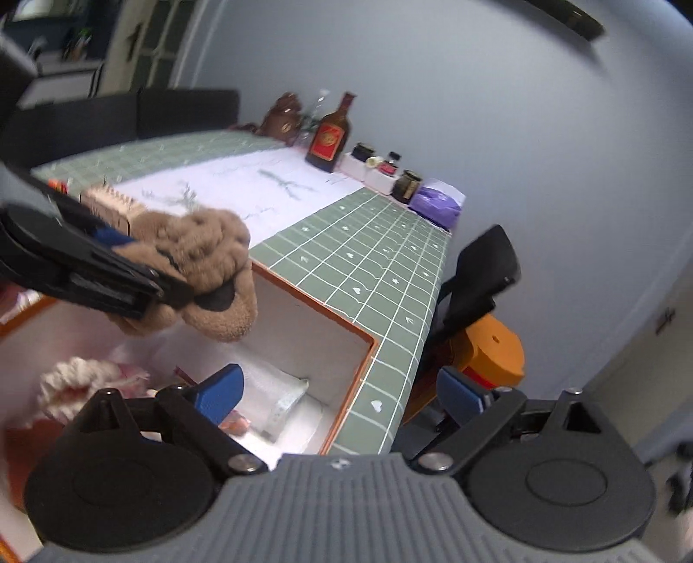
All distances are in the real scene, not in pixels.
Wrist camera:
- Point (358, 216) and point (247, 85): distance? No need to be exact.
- ~787 mm
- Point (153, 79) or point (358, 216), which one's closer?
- point (358, 216)
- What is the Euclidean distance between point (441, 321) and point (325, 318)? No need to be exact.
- ~421 mm
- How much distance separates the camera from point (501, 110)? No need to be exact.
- ~797 mm
